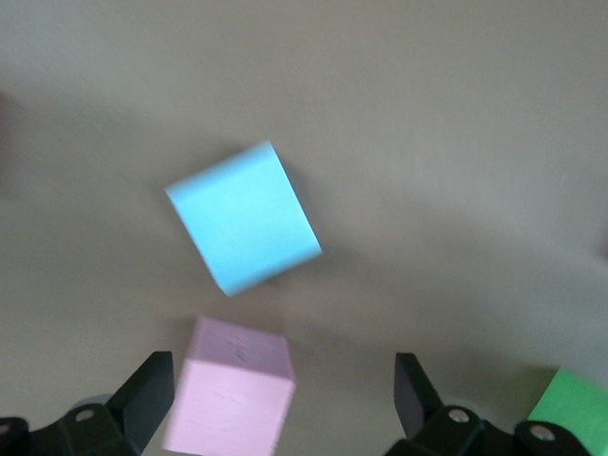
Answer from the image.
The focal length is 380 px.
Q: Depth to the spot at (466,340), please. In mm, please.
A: Approx. 300 millimetres.
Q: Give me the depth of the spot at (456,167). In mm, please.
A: Approx. 271 millimetres.
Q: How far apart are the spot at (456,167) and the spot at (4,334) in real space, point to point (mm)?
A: Approx. 337 millimetres.
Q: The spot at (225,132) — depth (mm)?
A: Approx. 248 millimetres.
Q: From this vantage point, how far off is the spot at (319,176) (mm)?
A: Approx. 260 millimetres.
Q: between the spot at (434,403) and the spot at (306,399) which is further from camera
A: The spot at (306,399).
